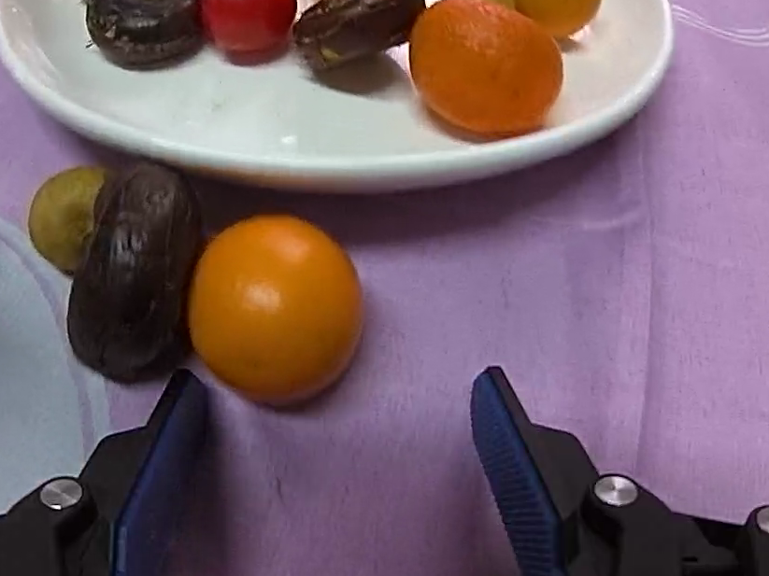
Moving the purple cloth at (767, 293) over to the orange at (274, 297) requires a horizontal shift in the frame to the left.
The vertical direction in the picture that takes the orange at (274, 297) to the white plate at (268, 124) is up.
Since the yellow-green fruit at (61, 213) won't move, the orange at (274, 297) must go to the left in the image to meet it.
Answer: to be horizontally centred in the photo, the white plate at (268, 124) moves right.
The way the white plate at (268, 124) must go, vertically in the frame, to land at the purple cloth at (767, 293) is down.
